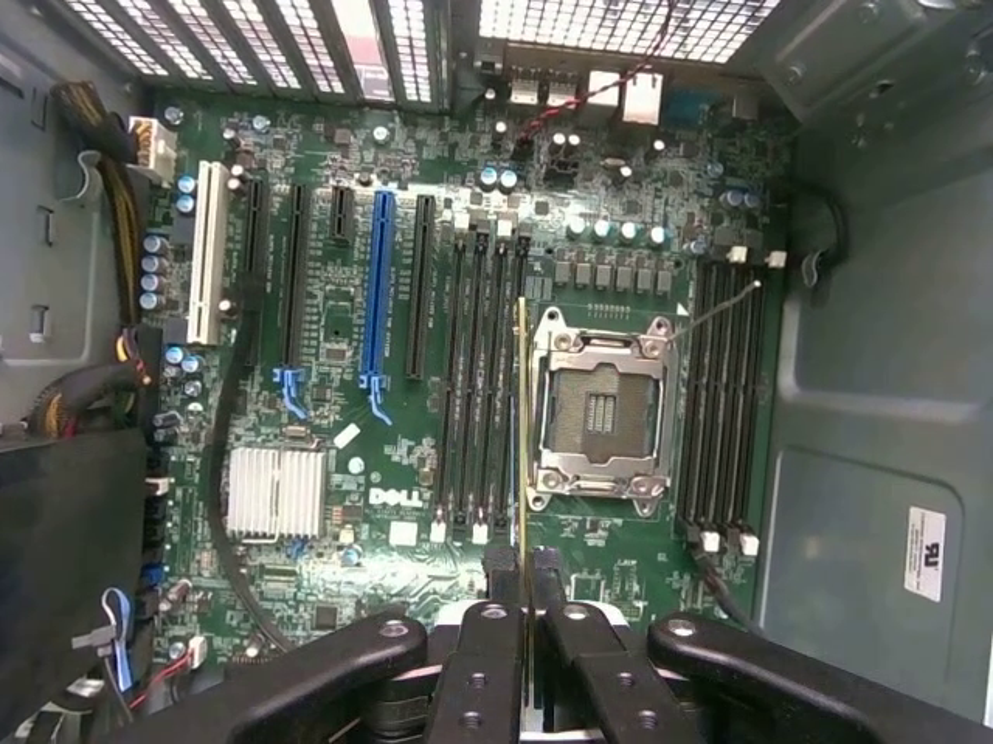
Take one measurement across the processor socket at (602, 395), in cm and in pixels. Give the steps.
True size ≈ 8.5 cm
Edge pixels: (596, 497), (606, 330)
Size in pixels = √((606 - 596)² + (497 - 330)²) = 167 px
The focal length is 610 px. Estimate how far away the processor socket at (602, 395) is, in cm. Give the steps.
Depth = focal length · true size / size in pixels = 610 · 8.5 / 167 = 31.0 cm
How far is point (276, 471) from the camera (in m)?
0.30
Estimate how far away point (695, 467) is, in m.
0.32
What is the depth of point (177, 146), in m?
0.30
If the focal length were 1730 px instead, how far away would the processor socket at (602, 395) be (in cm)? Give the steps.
Depth = focal length · true size / size in pixels = 1730 · 8.5 / 167 = 88.1 cm
